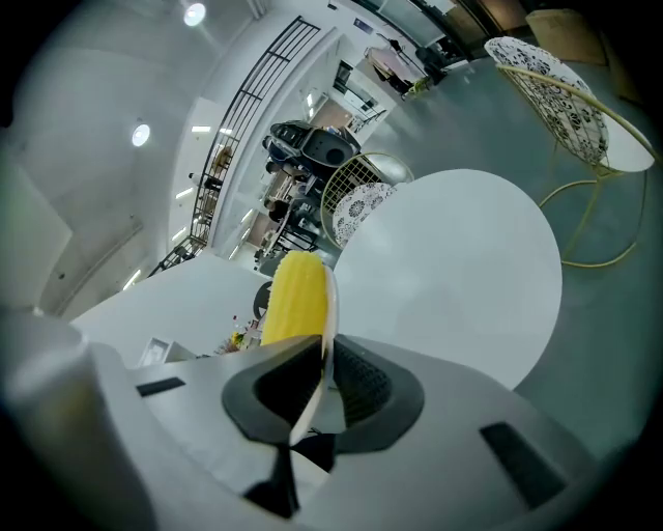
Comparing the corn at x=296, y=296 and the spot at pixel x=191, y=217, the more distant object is the spot at pixel x=191, y=217.
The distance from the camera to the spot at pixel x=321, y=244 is 2871 mm.
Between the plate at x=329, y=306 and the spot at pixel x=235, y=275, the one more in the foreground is the plate at x=329, y=306.
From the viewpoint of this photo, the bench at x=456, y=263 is 201 mm away.
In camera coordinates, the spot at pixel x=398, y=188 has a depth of 686 mm.
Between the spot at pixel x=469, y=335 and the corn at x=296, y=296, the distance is 209 mm.
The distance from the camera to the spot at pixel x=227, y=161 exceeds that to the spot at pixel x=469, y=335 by 3723 mm.
